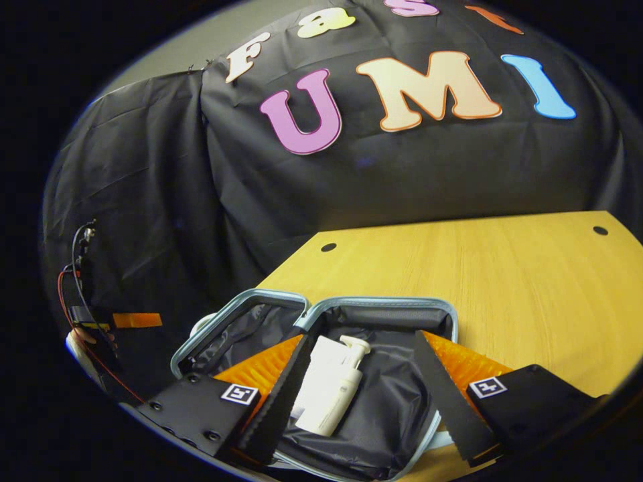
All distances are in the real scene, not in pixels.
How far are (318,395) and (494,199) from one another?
0.71 m

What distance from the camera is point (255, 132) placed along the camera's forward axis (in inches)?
28.30

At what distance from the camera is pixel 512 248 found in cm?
35.8

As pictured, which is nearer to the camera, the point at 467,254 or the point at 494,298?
the point at 494,298

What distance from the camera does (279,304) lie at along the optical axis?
1.369 feet

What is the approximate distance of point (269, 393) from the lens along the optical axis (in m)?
0.07

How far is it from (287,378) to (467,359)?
0.10 meters

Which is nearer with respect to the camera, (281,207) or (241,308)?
(241,308)

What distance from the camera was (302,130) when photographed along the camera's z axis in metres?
0.64

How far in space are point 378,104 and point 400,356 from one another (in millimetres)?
699

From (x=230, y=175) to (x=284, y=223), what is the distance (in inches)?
14.78

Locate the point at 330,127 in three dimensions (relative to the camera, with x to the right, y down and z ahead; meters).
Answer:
(0.012, -0.410, 0.593)

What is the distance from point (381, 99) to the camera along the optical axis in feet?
1.58

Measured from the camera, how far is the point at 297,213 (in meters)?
0.86

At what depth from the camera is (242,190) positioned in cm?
91.5

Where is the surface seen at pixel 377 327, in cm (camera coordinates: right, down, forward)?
(8.3, 15.5, 30.1)

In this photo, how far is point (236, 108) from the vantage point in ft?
2.26

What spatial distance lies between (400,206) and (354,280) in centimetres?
33.4

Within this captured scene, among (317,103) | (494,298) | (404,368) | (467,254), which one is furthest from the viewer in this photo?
(317,103)

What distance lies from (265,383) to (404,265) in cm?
47.0

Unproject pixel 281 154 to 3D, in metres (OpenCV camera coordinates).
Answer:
(-0.161, -0.362, 0.733)

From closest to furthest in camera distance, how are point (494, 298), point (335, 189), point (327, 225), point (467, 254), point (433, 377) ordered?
1. point (433, 377)
2. point (494, 298)
3. point (467, 254)
4. point (335, 189)
5. point (327, 225)

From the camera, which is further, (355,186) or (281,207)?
(281,207)
